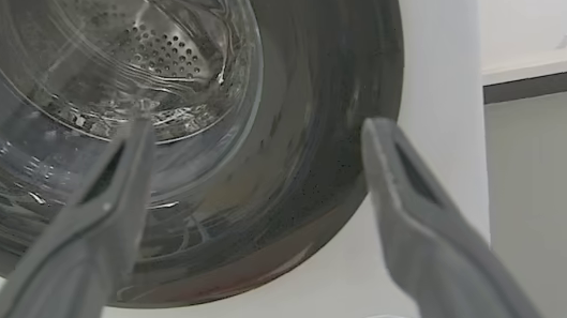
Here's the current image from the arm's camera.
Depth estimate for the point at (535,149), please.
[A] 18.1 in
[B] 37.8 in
[B] 37.8 in
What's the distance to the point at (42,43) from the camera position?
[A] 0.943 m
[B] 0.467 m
[B] 0.467 m
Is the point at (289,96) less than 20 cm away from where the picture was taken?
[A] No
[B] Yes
[A] No
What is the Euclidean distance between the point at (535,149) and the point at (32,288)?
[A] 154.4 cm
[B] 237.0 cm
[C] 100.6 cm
[C] 100.6 cm
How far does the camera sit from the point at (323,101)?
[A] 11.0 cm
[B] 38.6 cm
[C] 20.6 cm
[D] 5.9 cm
[B] 38.6 cm
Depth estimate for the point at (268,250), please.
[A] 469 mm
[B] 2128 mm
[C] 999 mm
[A] 469 mm
